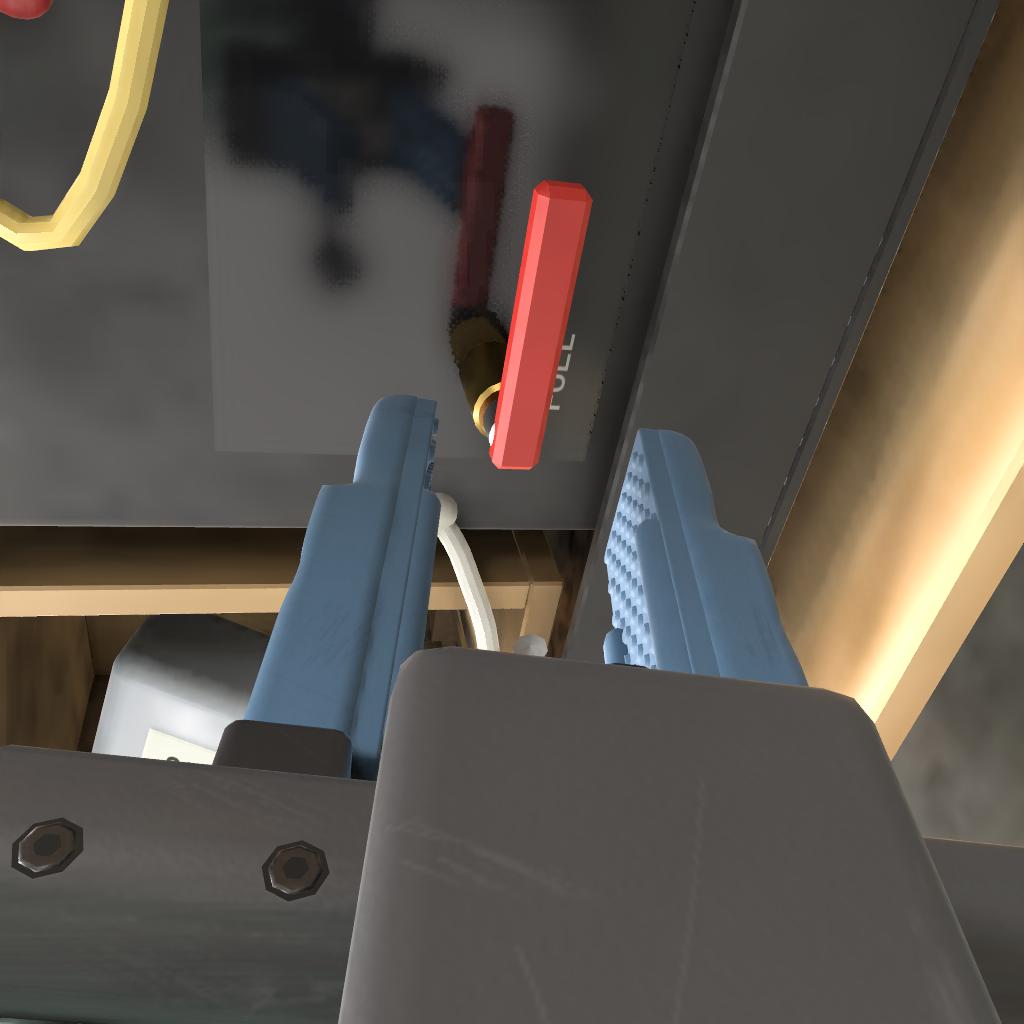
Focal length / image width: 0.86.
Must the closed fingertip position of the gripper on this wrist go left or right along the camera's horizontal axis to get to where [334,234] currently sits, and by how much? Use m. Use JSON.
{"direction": "left", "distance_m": 0.047}

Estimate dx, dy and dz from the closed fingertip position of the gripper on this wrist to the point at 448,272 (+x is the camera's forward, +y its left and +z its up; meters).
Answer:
(0.074, 0.019, 0.057)

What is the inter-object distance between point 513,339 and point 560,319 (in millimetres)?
12

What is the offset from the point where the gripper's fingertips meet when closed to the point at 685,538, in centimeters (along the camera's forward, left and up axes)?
(-3.2, -2.2, -1.0)

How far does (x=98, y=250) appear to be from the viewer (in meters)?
0.212

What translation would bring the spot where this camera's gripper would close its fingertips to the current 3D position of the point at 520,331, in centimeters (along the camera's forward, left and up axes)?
(4.3, 0.1, 3.5)

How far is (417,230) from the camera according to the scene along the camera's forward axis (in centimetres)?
22.4

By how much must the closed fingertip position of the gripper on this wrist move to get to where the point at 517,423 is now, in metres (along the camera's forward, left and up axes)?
(0.056, 0.001, 0.016)

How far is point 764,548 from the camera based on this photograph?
29.5cm

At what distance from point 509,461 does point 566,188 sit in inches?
2.61

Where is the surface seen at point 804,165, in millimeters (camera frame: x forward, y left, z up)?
(219, -73, 86)

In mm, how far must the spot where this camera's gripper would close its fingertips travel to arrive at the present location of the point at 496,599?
150

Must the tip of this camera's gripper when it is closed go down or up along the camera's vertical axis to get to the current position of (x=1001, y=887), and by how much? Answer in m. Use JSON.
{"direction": "down", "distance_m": 0.037}

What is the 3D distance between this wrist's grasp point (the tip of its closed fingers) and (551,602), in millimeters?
157

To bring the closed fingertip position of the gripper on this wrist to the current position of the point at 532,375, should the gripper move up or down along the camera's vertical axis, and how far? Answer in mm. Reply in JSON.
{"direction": "up", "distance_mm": 26}

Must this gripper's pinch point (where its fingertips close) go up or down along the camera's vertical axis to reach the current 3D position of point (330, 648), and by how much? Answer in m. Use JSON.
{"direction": "down", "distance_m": 0.021}

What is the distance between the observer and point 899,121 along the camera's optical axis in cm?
21.8

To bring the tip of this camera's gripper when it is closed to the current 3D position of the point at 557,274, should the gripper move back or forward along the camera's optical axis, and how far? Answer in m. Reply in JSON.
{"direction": "forward", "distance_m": 0.035}

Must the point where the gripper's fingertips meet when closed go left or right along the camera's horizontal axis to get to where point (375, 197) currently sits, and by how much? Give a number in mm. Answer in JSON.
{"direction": "left", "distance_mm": 36}
